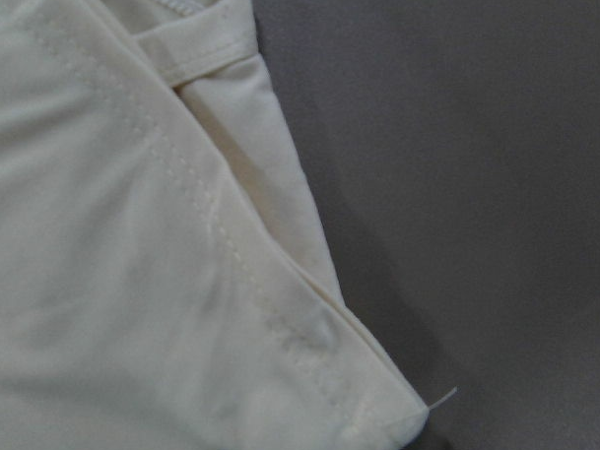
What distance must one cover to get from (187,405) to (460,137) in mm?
112

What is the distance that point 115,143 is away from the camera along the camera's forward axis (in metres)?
0.130

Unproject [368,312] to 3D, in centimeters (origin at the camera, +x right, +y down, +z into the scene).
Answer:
(2.1, 2.6, 13.7)

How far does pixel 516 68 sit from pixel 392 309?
8.1cm

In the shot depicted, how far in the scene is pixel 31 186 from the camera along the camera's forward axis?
0.423ft

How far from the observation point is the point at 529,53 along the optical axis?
0.447 ft

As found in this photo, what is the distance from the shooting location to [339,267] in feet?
0.449

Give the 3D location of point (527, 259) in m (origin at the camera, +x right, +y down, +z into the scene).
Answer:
(0.068, 0.010, 0.138)

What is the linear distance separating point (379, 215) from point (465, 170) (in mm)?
29

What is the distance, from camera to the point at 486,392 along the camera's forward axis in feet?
0.454

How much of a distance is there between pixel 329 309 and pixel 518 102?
84 mm

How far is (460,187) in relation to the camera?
137 millimetres

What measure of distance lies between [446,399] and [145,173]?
112 mm

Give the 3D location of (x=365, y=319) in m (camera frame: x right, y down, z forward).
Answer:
(0.020, 0.028, 0.137)

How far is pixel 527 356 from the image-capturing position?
138 mm

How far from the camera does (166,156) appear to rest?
0.428ft

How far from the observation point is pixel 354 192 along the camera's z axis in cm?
13.6

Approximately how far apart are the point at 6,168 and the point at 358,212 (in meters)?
0.102
